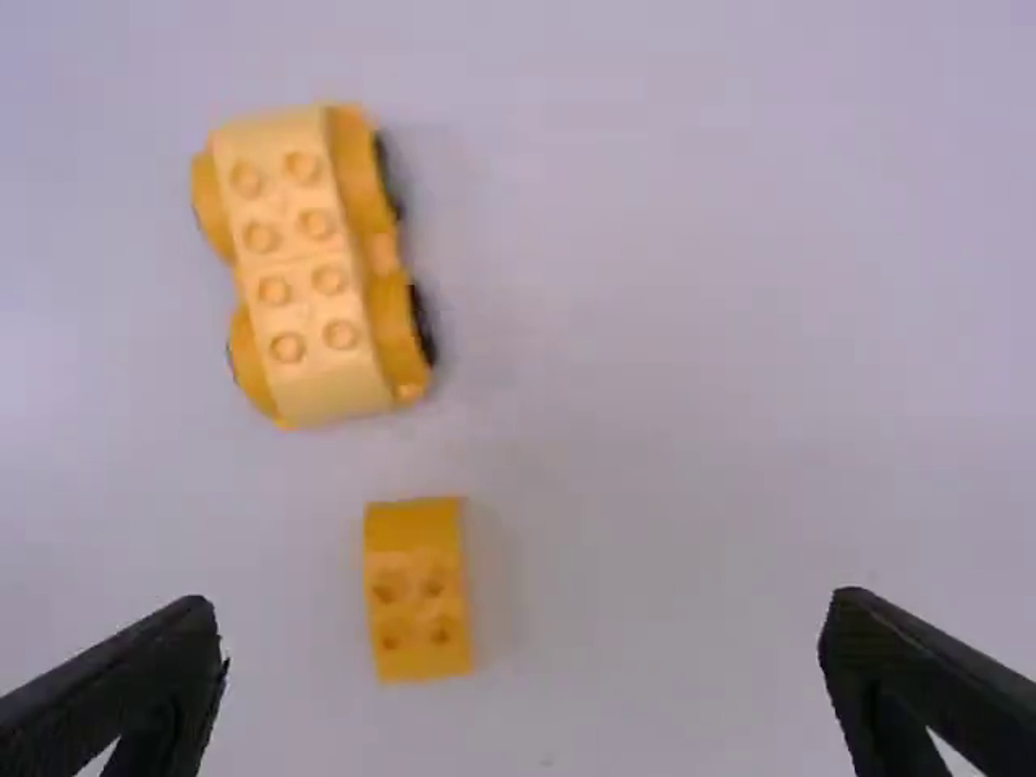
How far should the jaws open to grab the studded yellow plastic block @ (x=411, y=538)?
roughly 1.2 inches
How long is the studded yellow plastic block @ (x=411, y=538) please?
roughly 2.2 inches
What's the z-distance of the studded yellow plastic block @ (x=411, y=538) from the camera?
roughly 7.7 inches
